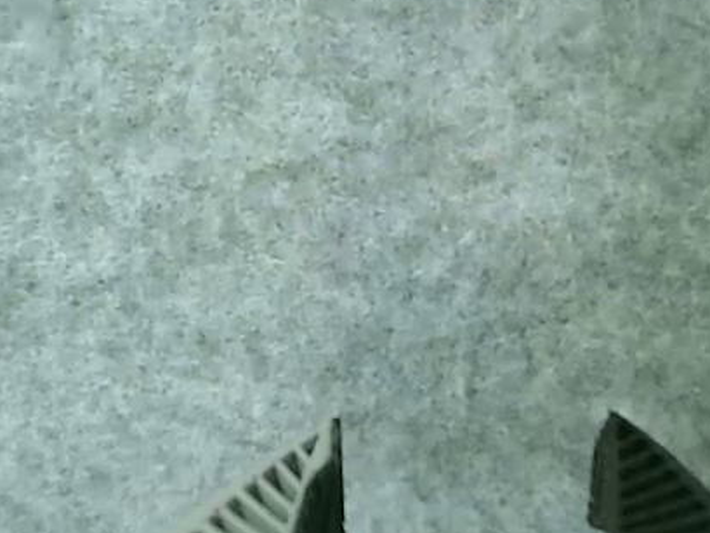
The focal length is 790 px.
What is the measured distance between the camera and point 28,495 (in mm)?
151

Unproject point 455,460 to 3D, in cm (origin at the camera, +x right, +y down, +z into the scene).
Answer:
(1.9, 3.6, 14.5)

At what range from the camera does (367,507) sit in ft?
0.48

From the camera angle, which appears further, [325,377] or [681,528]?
[325,377]

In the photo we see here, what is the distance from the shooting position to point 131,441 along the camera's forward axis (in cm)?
15.1

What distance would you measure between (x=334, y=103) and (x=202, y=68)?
0.088ft

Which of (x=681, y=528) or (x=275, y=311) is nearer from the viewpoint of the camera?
(x=681, y=528)

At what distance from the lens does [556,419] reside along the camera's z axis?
0.472 feet

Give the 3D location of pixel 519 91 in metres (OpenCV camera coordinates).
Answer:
(0.032, -0.034, 0.153)

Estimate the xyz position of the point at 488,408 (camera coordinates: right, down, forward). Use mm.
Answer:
(25, 27, 145)

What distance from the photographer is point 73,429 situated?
15.2 cm

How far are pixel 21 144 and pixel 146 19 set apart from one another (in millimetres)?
34

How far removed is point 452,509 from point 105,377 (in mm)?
70

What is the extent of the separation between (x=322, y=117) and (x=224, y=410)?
5.9 cm

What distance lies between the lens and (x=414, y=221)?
15.1 cm

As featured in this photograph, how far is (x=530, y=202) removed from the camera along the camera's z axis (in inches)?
5.91

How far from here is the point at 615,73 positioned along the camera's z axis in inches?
5.99

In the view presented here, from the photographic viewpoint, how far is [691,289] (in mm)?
145
